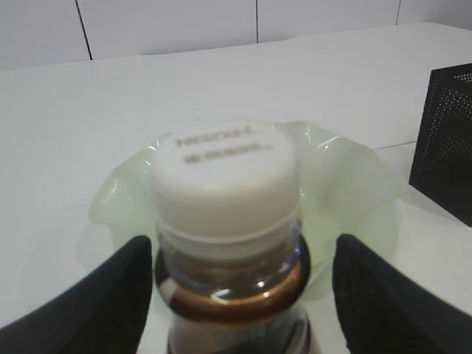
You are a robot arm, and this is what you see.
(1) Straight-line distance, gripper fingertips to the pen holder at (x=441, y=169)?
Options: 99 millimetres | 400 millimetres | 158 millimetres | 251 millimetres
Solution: 251 millimetres
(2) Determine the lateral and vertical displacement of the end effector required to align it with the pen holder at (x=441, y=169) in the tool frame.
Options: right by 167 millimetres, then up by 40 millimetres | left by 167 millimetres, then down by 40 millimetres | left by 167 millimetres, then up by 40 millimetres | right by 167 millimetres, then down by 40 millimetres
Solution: right by 167 millimetres, then down by 40 millimetres
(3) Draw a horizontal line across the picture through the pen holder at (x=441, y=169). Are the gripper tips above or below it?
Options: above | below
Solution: below
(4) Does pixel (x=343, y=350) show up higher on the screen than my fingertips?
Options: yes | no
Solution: no
